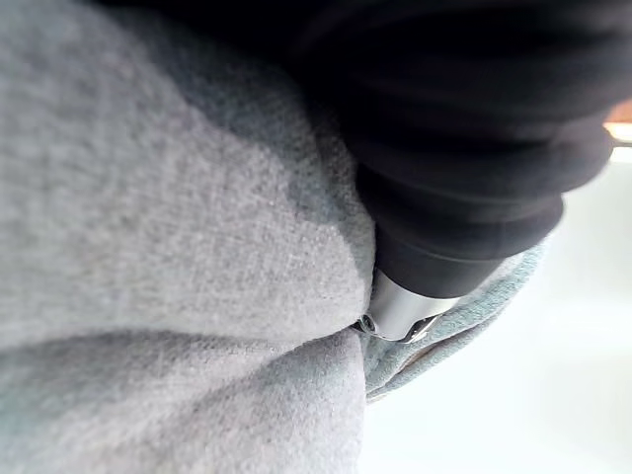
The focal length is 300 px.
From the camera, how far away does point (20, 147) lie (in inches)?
1.30

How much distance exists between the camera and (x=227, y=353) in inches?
2.44

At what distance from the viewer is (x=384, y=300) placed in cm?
8.6

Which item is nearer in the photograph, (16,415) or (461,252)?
(16,415)

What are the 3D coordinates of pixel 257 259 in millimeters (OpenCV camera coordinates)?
(-12, 2, 54)

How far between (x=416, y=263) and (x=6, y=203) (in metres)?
0.068

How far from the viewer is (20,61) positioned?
30mm

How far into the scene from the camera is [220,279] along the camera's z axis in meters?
0.053

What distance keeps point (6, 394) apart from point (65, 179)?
0.090 ft

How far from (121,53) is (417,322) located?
0.285 ft

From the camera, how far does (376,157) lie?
53 mm

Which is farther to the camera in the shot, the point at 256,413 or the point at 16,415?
the point at 256,413

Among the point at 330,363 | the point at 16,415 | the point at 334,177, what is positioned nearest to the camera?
the point at 16,415

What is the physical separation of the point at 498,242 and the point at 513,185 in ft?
0.048

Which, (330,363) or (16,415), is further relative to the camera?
(330,363)

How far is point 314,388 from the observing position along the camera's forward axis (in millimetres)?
80

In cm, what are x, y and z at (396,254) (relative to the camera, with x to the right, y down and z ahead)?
(1.7, 0.2, 6.9)

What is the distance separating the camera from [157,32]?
3.8 cm

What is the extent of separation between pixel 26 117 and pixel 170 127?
1.8 cm

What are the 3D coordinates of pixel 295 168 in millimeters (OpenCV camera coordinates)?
(-5, -14, 53)

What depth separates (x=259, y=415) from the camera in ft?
0.226

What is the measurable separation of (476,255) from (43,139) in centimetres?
7.4

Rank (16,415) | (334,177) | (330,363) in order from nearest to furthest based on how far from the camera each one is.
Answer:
(16,415), (334,177), (330,363)
